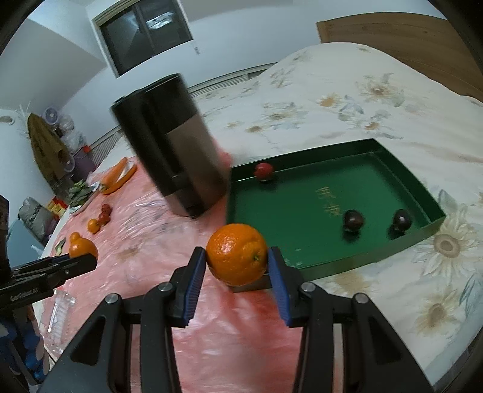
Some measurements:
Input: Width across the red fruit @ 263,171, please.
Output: 3.3 centimeters
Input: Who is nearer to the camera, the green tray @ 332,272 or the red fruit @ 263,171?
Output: the green tray
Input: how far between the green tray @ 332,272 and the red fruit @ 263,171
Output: 19.7 centimeters
